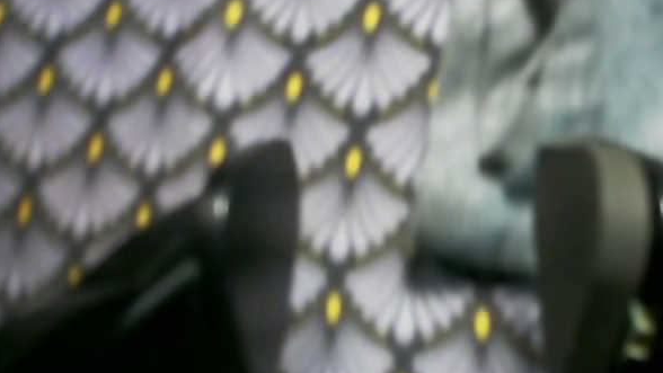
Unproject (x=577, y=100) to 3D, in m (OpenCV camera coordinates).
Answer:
(0.057, -0.020, 0.136)

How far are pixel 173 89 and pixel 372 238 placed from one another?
0.232ft

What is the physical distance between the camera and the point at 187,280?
85mm

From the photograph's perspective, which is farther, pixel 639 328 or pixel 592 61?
pixel 592 61

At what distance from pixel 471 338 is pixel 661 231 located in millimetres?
77

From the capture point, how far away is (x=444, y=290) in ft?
0.493

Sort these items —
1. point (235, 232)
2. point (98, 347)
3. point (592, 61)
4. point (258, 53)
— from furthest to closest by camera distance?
1. point (258, 53)
2. point (592, 61)
3. point (235, 232)
4. point (98, 347)

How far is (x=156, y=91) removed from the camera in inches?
7.18

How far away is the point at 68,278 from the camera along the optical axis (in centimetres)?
18.5

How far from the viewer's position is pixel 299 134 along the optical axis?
0.550 ft

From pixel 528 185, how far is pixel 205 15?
0.330ft

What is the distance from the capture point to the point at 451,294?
5.89 inches

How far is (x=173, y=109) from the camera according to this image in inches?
7.08

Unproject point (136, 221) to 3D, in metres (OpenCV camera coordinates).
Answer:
(-0.053, 0.010, 0.180)

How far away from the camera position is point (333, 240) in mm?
161

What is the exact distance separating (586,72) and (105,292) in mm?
111

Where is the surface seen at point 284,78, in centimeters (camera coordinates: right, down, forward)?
(-1.2, -2.9, 17.0)

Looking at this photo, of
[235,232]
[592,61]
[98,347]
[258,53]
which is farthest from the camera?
[258,53]

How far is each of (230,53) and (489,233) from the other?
3.41 inches

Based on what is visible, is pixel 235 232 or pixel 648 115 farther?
pixel 648 115

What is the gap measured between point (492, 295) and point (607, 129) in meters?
0.049

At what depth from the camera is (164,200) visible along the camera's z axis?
178 mm
